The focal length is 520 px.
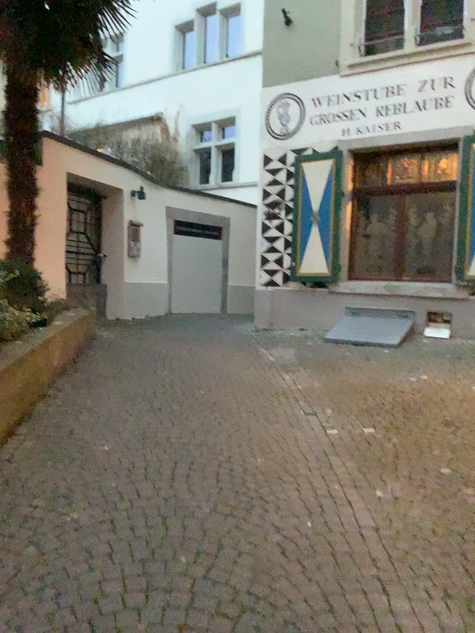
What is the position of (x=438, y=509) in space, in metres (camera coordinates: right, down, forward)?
(1.02, 1.01, 2.65)

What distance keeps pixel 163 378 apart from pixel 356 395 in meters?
1.78

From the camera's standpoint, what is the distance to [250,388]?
482 centimetres

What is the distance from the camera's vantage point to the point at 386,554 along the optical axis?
2.26 m

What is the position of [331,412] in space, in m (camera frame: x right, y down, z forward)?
(0.76, 0.83, 4.20)

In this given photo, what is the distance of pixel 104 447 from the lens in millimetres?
3148

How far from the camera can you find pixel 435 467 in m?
3.16

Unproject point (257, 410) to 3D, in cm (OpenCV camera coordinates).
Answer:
(16, 80, 416)

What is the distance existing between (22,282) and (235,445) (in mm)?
2478

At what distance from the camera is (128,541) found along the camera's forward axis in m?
2.17

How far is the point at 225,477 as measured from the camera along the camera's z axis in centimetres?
288

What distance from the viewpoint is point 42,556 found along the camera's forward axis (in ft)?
6.66

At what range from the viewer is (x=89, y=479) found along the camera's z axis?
271cm

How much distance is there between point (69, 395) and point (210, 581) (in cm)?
251

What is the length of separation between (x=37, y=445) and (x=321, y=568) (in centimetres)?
182

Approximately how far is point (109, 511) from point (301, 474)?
114cm

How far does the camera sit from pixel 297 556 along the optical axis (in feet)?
7.19
